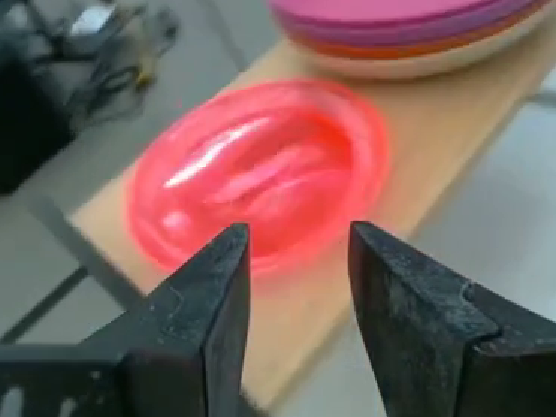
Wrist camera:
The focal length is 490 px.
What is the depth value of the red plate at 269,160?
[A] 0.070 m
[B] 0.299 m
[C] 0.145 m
B
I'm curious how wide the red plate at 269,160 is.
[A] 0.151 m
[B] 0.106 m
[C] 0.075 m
A
